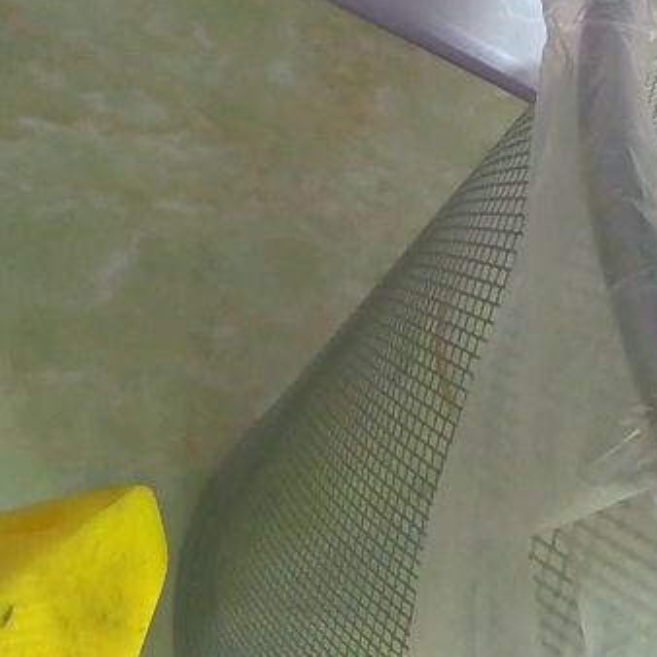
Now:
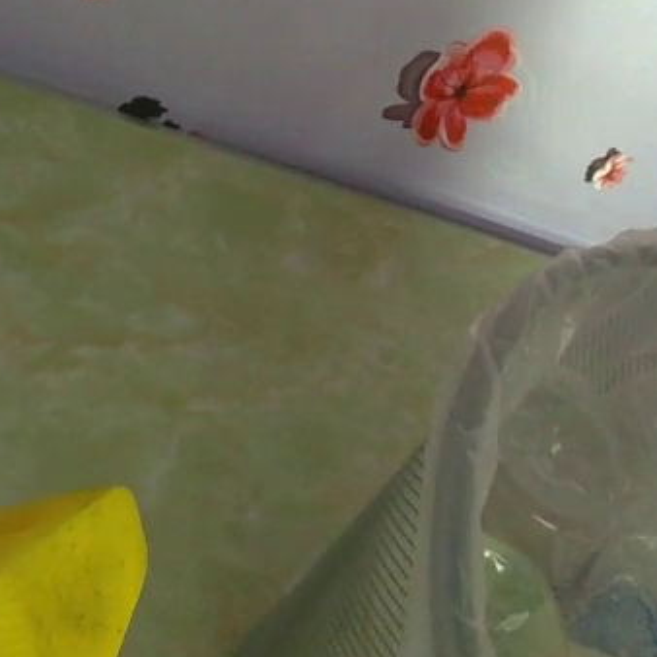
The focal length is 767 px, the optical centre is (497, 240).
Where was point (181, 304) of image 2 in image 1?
[151, 92]
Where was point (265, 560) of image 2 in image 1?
[235, 380]
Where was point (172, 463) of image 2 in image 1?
[130, 260]
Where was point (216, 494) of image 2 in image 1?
[181, 301]
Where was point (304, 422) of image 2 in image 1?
[286, 241]
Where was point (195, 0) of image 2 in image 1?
out of view
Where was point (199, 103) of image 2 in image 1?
out of view
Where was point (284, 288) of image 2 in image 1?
[271, 97]
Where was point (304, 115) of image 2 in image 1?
out of view
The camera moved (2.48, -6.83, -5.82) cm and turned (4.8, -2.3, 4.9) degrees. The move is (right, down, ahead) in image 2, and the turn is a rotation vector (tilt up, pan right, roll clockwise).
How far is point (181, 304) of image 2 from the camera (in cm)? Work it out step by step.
Same point in image 1: (151, 92)
Lens distortion: small
Corrected for the turn = (151, 92) rotated by (-4.8, 2.3, -4.9) degrees = (183, 187)
Shift in y = 187 - 304 = -117 px
Pixels from centre = 187 - 240 = -53 px
Depth = (focal length * move down - pixels from centre * move ahead) / shift = (767 * (-6.83) - (-53) * (-5.82)) / (-117) = (-5238.61 - 308.46) / (-117) = -5547.07 / (-117) = 47.4 cm
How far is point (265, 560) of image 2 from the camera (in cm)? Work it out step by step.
Same point in image 1: (235, 380)
Lens distortion: small
Corrected for the turn = (235, 380) rotated by (-4.8, 2.3, -4.9) degrees = (280, 466)
Shift in y = 466 - 560 = -94 px
Pixels from centre = 466 - 240 = 226 px
Depth = (focal length * move down - pixels from centre * move ahead) / shift = (767 * (-6.83) - 226 * (-5.82)) / (-94) = (-5238.61 - (-1315.32)) / (-94) = -3923.29 / (-94) = 41.7 cm
